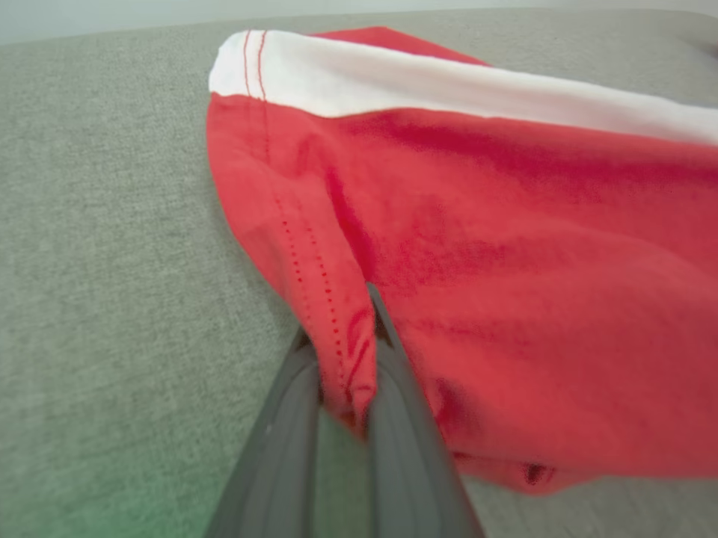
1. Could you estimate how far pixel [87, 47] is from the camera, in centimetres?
Approx. 16.5 centimetres.
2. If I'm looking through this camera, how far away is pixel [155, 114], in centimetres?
Approx. 14.0 centimetres.
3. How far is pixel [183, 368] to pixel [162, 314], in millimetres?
Approx. 17 millimetres.
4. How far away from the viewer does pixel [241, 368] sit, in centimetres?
Approx. 9.1 centimetres.
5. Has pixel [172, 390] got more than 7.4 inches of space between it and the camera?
No.
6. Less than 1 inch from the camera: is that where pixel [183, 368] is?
No.
